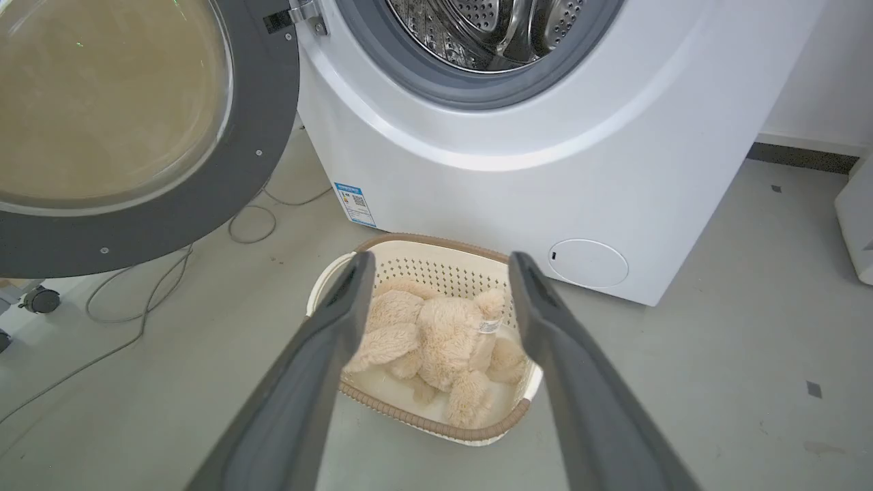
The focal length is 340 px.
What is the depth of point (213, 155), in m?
0.41
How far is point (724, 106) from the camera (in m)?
0.29
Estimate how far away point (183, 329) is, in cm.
65.9
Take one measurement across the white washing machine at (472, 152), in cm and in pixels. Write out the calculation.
Real size ≈ 60.1 cm
Endpoints: (318, 152), (745, 152)
Size in the image = 745 - 318 = 427 px
